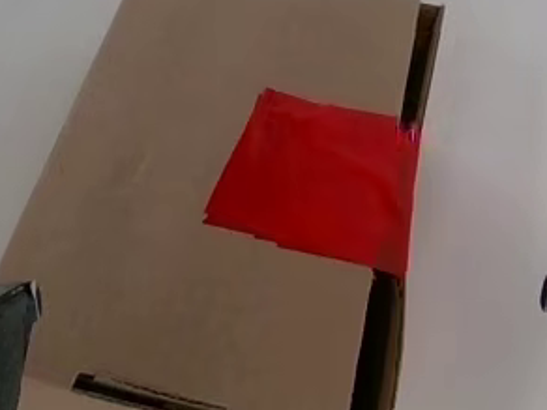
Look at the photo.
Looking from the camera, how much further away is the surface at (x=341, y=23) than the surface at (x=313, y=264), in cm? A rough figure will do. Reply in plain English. The surface at (x=341, y=23) sits 5 centimetres further back.
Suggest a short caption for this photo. Red tape on a cardboard box
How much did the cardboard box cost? The photo gives no way to tell what the box cost.
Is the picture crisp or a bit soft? It is a bit soft, with little fine detail.
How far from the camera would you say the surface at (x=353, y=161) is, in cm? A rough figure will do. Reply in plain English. 18 centimetres.
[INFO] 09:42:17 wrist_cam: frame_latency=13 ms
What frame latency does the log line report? The log line reports a frame latency of 13 ms.
